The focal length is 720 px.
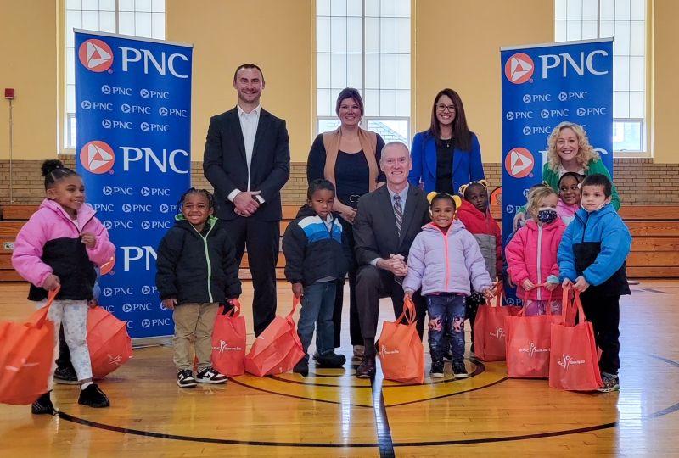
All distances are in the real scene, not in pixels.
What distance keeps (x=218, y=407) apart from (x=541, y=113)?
3.15 metres

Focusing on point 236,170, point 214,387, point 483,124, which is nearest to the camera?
point 214,387

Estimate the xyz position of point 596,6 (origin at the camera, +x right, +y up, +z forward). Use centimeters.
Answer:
(413, 358, 1155)

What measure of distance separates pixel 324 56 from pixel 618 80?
4.75m

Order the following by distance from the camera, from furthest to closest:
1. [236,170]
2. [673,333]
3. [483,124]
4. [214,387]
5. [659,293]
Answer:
[483,124] → [659,293] → [673,333] → [236,170] → [214,387]

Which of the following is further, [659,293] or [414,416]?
[659,293]

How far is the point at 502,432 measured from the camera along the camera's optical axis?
280 centimetres

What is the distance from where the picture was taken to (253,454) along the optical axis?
2.52 meters

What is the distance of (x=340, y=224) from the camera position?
432cm

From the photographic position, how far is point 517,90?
16.8 feet

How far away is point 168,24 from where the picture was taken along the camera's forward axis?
1088 cm

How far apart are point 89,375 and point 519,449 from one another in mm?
1938

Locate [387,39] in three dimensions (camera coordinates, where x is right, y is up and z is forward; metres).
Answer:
(0.76, 3.02, 11.42)

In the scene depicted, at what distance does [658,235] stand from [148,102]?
8594mm

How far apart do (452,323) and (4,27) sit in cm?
953

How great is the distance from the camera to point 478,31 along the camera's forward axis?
11.1m

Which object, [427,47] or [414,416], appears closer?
[414,416]

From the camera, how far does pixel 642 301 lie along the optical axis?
306 inches

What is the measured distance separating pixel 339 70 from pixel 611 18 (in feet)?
14.7

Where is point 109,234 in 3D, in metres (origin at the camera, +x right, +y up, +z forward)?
(-1.52, -0.04, 4.77)

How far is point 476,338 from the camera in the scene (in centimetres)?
439

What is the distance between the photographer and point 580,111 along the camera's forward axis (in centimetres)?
501

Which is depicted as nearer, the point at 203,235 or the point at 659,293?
the point at 203,235
